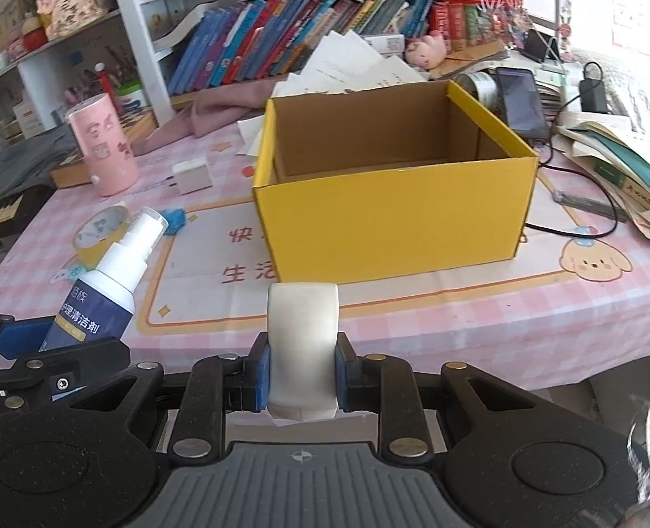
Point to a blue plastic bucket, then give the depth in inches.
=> I can't find the blue plastic bucket in this picture.
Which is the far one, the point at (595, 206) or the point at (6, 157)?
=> the point at (6, 157)
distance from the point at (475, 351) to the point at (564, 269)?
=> approximately 5.3 inches
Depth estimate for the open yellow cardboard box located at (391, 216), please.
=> approximately 11.6 inches
